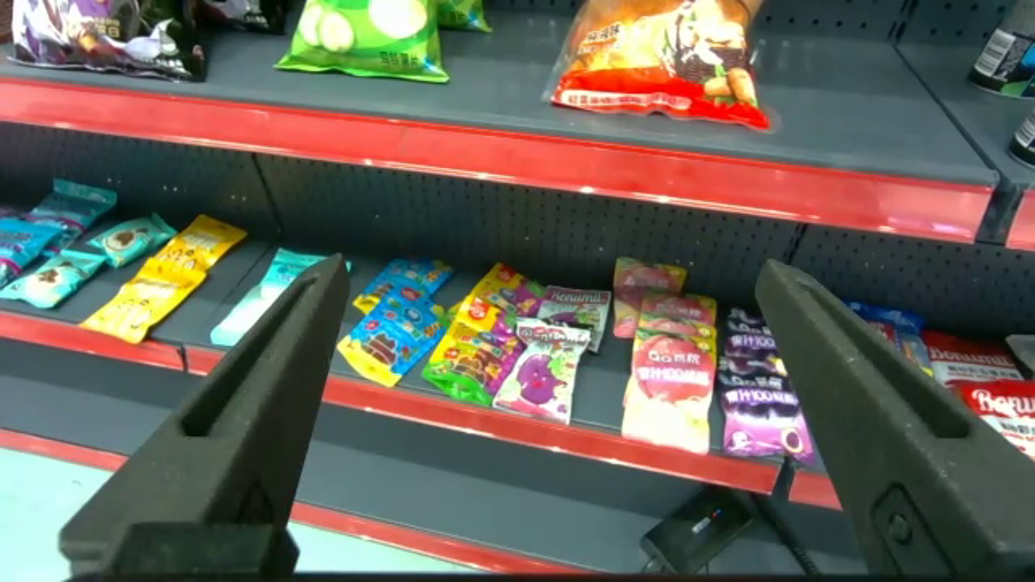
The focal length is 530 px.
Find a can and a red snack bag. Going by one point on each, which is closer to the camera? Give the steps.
Can: at (1005, 67), depth ≈ 47.8 cm
Red snack bag: at (655, 55), depth ≈ 42.8 cm
Compare the depths: 42.8 < 47.8
Answer: red snack bag
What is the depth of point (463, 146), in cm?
43.5
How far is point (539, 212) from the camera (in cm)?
84.1
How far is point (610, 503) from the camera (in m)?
1.005
